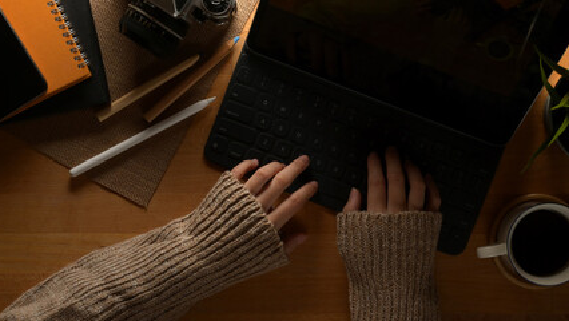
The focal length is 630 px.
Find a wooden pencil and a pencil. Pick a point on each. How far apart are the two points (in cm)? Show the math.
Wooden pencil: at (144, 88), depth ≈ 64.4 cm
Pencil: at (139, 137), depth ≈ 64.4 cm
Offset across the image ≈ 4.9 cm
Depth offset = 64.4 - 64.4 = 0.0 cm
Straight-line distance = sqrt(offset across the image^2 + depth offset^2) = sqrt(4.9^2 + 0.0^2) = 4.9 cm
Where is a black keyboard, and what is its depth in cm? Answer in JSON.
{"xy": [346, 141], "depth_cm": 64.0}
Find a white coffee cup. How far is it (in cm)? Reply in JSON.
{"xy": [541, 244], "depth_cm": 62.5}
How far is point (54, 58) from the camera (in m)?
0.623
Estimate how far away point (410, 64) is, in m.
0.586
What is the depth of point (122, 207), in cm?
65.5
